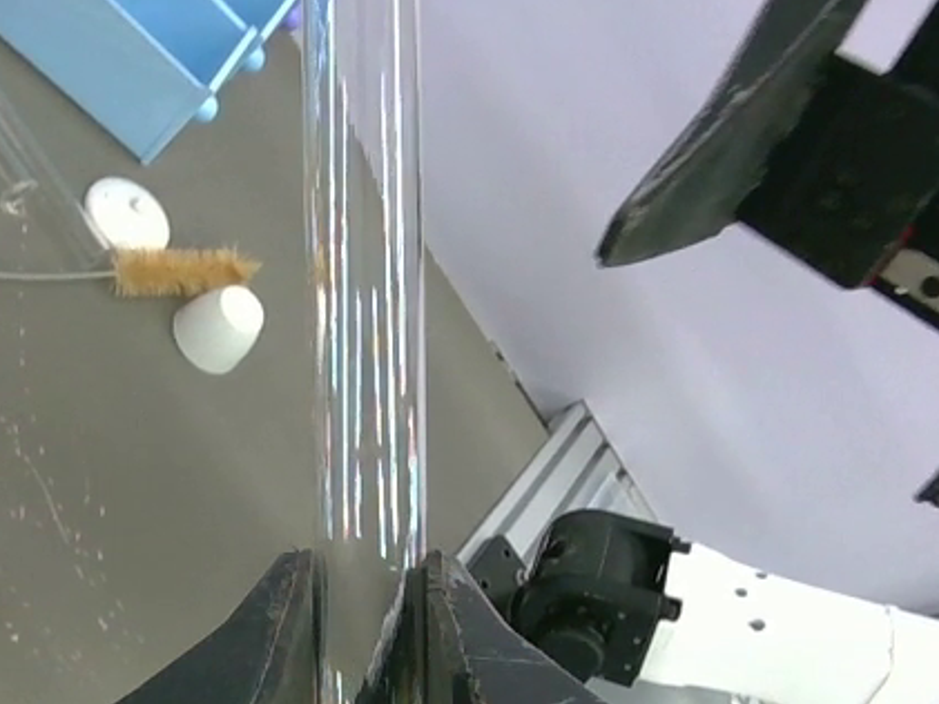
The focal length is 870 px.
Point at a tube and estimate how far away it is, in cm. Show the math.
Pixel: (357, 27)
Edge pixels: (318, 408), (423, 406)
Apparent size = √((423 - 318)² + (408 - 406)²) = 105 px
Actual size ≈ 1.6 cm
Depth = focal length × actual size / apparent size = 870 × 1.6 / 105 = 13.3 cm
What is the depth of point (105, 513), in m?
0.421
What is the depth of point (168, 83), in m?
0.474
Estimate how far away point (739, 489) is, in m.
0.752
